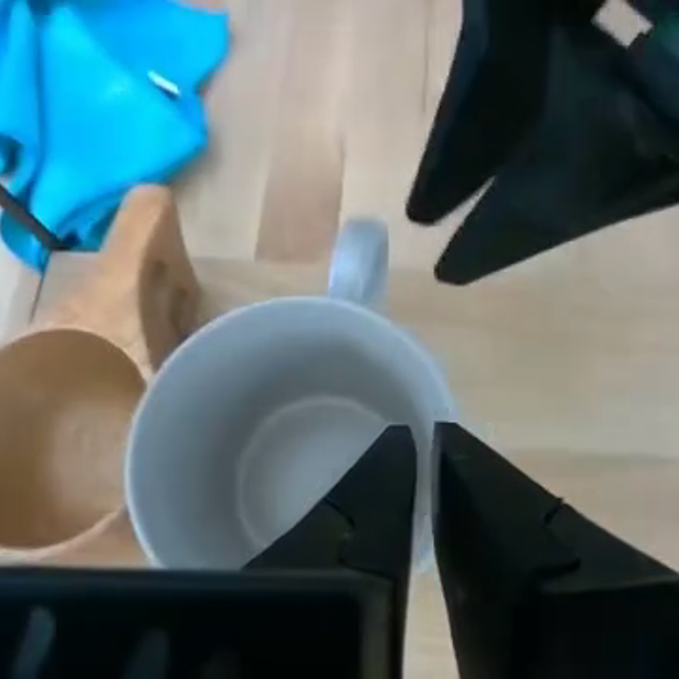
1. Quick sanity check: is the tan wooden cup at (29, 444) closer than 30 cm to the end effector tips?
yes
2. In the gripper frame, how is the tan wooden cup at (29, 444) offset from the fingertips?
left: 14.9 cm, down: 6.9 cm, forward: 12.5 cm
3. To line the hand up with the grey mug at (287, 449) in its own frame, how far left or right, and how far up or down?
left: 4.5 cm, down: 8.3 cm
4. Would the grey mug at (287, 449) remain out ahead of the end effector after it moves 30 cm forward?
no
